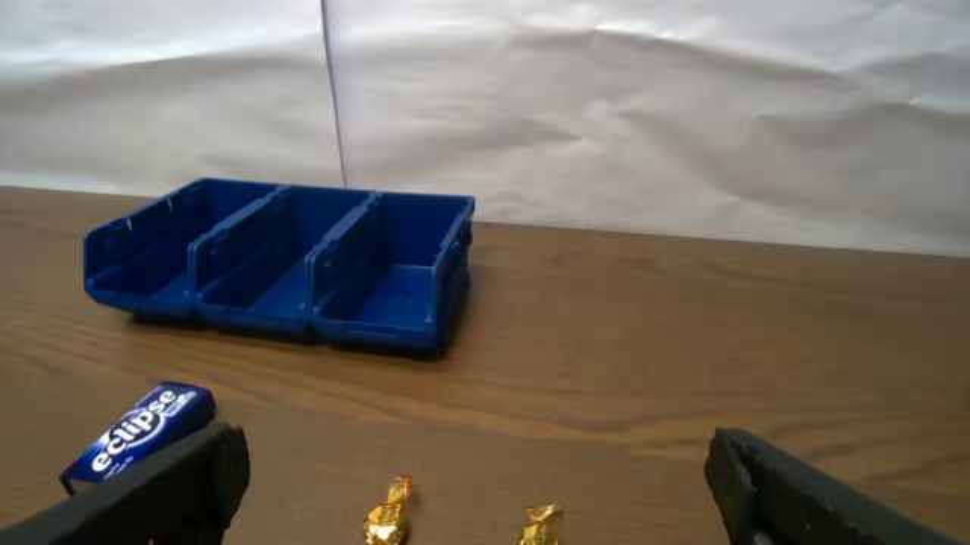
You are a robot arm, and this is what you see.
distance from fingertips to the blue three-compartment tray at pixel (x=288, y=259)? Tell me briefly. Around 17.4 in to the blue three-compartment tray at pixel (x=288, y=259).
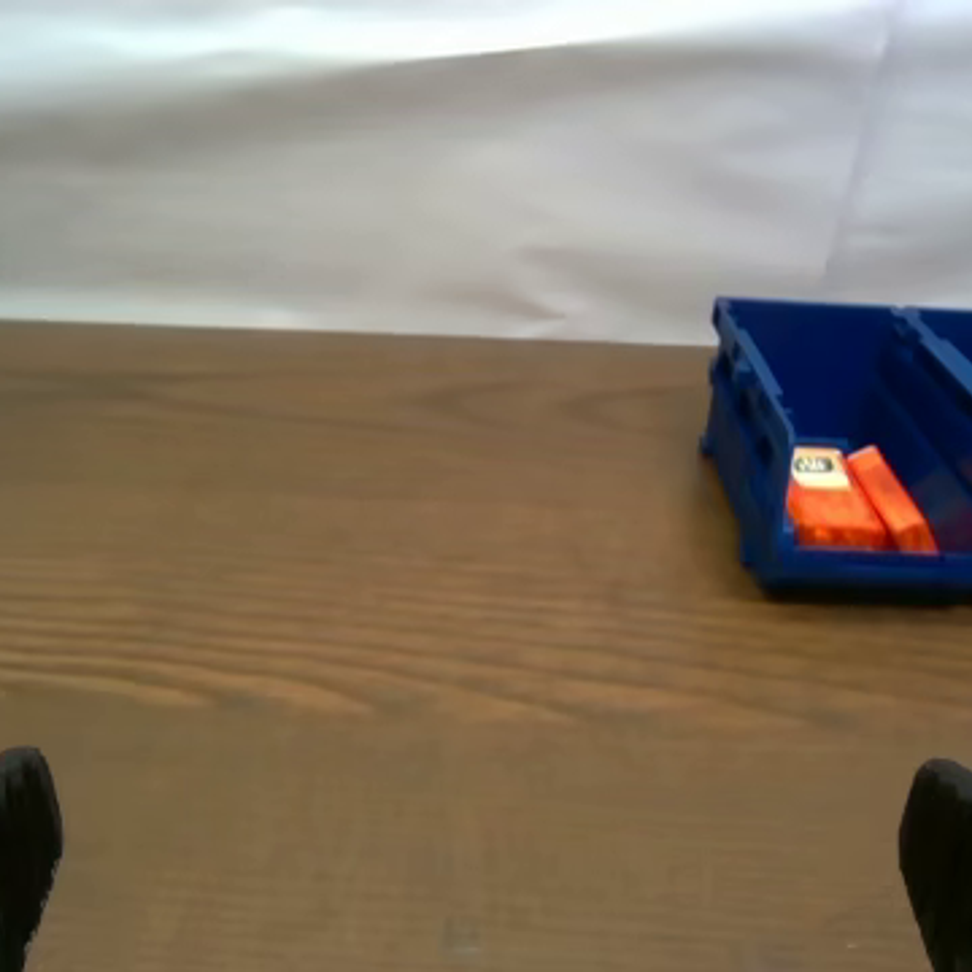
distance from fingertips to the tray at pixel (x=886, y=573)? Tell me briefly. Around 12.6 in to the tray at pixel (x=886, y=573).
